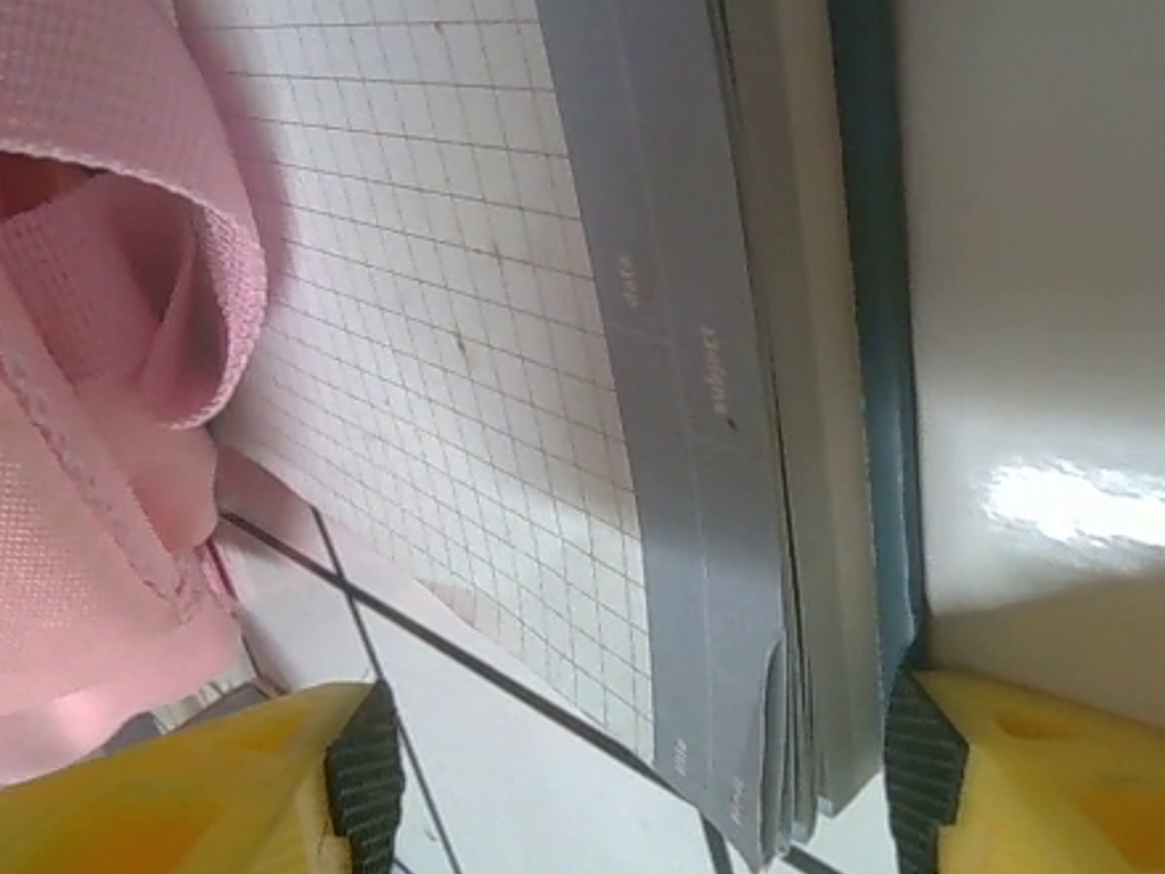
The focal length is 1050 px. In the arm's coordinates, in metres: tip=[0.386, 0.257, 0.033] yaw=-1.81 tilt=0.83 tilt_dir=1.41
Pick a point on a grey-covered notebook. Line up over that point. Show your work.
Grey-covered notebook: at (567, 94)
Where the gripper would land: (718, 671)
Offset right in the picture ≈ -0.016 m
Offset up in the picture ≈ 0.053 m
Picture right, in the arm's axes = (cos(yaw), sin(yaw)) = (cos(-1.81), sin(-1.81)) = (-0.237, -0.972)
Picture up, in the arm's axes = (-sin(yaw), cos(yaw)) = (0.972, -0.237)
Move = offset right × picture right + offset up × picture up = -0.016 × (-0.237, -0.972) + 0.053 × (0.972, -0.237) = (0.055, 0.003) m
Target = tip + move = (0.386, 0.257) + (0.055, 0.003) = (0.441, 0.260) m
Distance to move = √(0.055² + 0.003²) = 0.055 m
Lined up before moving (within 0.02 m)? 0.055 ≥ 0.02, so no
